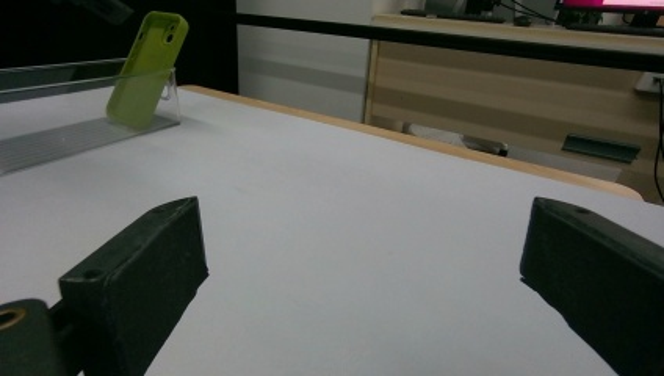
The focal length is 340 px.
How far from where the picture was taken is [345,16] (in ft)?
4.684

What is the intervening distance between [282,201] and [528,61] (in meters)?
1.240

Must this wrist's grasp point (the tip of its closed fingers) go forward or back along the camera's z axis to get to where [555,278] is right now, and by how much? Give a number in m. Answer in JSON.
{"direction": "back", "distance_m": 0.027}

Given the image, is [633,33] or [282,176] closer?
[282,176]

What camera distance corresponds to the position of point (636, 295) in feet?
0.217

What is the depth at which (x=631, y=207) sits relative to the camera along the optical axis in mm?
326

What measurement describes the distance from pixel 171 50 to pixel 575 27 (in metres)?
1.427

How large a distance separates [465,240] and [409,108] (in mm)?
1306

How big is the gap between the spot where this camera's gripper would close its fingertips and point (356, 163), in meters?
0.273

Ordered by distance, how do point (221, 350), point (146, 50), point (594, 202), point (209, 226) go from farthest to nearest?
point (146, 50) > point (594, 202) > point (209, 226) > point (221, 350)

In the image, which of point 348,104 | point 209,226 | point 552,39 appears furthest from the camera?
point 348,104

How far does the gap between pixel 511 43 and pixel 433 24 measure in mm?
433

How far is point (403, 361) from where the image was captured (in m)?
0.174

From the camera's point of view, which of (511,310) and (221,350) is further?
(511,310)

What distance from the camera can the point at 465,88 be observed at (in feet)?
4.384

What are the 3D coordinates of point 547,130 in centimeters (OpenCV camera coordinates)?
(80.2, -21.1, 125.7)

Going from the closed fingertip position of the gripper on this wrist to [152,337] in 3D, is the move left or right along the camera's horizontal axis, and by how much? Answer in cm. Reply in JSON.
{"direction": "left", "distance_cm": 4.5}

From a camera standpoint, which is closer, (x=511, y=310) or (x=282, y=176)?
(x=511, y=310)

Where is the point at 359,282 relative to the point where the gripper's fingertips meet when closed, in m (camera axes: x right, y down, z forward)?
(0.009, 0.055, 0.109)

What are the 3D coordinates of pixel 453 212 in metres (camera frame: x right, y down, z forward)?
(0.108, 0.022, 0.303)

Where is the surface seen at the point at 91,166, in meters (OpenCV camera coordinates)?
(-0.242, -0.021, 0.341)

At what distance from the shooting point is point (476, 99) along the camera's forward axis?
4.378 feet

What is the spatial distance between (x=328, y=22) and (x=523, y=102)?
773mm

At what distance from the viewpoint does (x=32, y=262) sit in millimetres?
221

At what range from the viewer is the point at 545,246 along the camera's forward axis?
88mm

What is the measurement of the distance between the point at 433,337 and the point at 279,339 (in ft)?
0.276

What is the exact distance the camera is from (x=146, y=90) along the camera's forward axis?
404 mm
